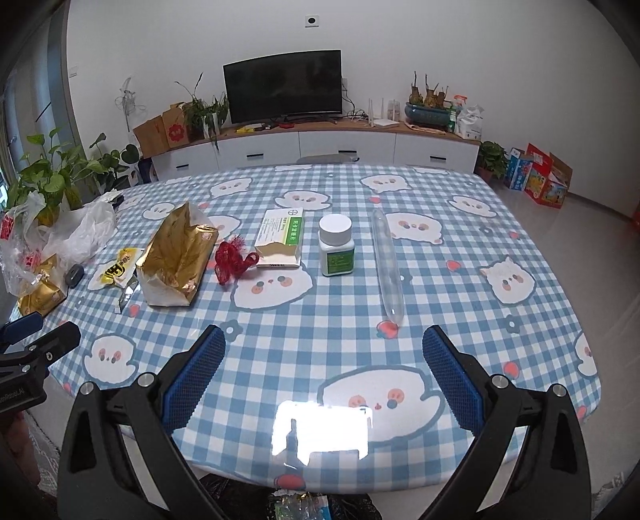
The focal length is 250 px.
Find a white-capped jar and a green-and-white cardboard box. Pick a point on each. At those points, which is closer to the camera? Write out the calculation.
White-capped jar: pixel (334, 235), depth: about 26.8 cm
Green-and-white cardboard box: pixel (279, 243), depth: about 32.3 cm
Comparison: 26.8 < 32.3
Closer: white-capped jar
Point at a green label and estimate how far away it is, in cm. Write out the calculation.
Location: (339, 262)
Edges: (327, 264), (353, 260)
Apparent size = sqrt((353 - 327)^2 + (264 - 260)^2) = 26 px
Real size: about 3.2 cm
Distance = focal length * real size / apparent size = 250 * 3.2 / 26 = 30.8 cm
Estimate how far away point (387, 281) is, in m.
0.300
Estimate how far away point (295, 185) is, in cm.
49.4
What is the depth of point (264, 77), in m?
1.150
